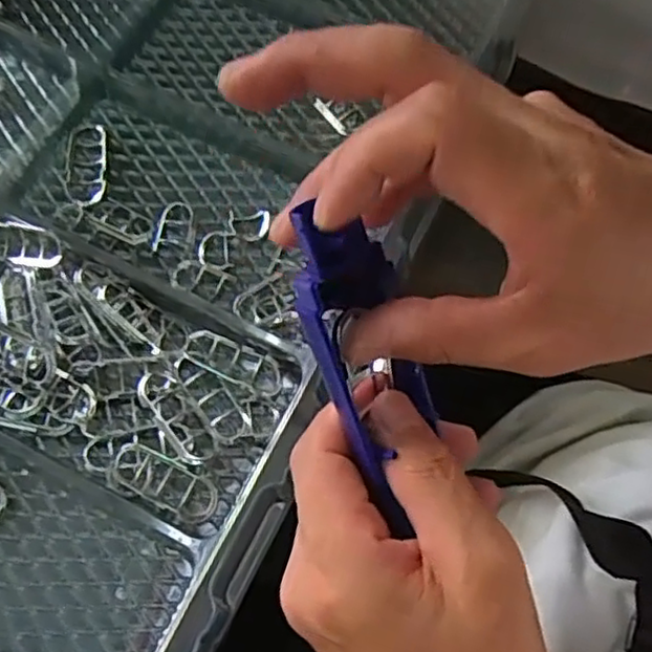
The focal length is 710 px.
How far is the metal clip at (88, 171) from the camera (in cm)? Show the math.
Opposite edges: (87, 124), (86, 208)
Real span ≈ 4.8 cm
Apparent span = √((87 - 86)² + (208 - 124)²) = 84 px
Distance from the camera = focal length · real span / apparent span = 710 · 4.8 / 84 = 40.6 cm
